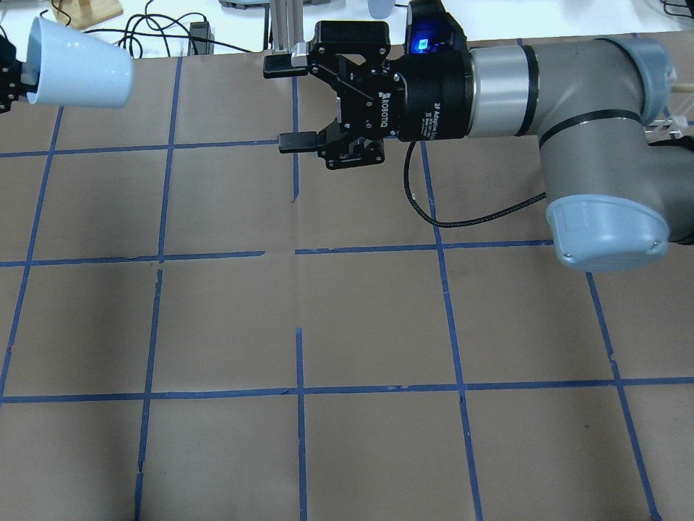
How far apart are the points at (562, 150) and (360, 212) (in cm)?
52.0
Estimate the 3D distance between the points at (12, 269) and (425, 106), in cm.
78.6
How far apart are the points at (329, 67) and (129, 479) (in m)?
0.64
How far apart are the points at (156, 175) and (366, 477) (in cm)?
64.1
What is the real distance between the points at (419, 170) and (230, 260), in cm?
39.0
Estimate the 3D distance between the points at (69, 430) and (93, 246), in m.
0.32
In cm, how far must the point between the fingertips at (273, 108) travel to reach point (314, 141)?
5.6
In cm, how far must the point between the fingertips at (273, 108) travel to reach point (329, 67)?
7.4
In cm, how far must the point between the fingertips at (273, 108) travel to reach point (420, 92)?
13.3
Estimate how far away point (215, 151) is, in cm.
98.4
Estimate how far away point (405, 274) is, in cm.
86.0
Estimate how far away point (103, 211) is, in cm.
93.9
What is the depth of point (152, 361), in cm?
81.8
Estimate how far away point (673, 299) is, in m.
0.81
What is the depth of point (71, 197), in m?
0.95
